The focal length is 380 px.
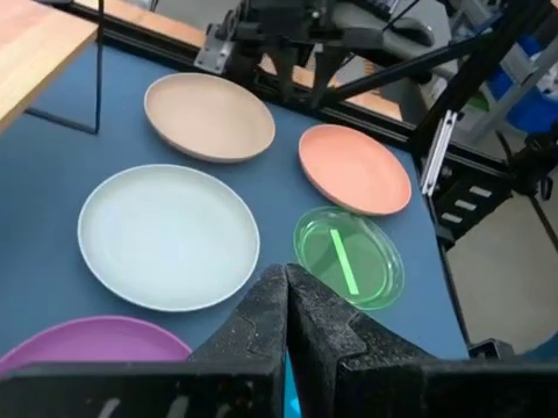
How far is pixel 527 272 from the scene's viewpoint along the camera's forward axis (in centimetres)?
210.6

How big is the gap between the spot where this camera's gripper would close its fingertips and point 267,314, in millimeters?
40

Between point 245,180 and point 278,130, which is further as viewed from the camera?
point 278,130

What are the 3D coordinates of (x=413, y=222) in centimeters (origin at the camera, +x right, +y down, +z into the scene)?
(20.9, 2.1, 60.2)

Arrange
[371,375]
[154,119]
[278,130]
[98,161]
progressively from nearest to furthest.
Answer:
[371,375]
[98,161]
[154,119]
[278,130]

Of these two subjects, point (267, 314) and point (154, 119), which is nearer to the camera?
point (267, 314)

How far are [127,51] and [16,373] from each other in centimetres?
68.4

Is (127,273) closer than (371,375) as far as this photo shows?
No

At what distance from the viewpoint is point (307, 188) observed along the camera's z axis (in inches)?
22.11

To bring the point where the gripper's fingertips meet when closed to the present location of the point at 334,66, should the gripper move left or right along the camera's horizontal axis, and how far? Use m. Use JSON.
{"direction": "right", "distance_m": 0.065}

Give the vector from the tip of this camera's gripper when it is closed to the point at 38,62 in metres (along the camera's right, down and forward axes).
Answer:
(-0.219, -0.152, 0.214)

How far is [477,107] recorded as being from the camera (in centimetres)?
238.0

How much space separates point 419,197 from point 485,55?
0.813 ft

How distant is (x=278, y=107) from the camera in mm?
675

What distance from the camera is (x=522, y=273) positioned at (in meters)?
2.082

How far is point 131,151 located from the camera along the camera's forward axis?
481 millimetres

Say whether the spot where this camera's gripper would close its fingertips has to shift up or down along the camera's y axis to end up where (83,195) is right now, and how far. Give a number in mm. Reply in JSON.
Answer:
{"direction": "up", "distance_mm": 35}

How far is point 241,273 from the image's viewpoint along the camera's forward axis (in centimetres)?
40.1

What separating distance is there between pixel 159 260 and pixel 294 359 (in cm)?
32.6

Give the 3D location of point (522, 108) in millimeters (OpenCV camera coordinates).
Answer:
(1399, -579, 2250)

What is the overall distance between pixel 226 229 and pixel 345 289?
16.1 centimetres

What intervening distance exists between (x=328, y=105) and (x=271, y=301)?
65.1cm

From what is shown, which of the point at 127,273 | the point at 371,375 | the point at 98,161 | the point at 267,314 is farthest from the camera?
the point at 98,161

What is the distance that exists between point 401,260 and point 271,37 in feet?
1.107

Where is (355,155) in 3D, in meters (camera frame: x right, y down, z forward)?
(0.129, -0.092, 0.654)

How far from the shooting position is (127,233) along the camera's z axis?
394 mm

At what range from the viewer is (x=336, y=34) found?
1.506 ft
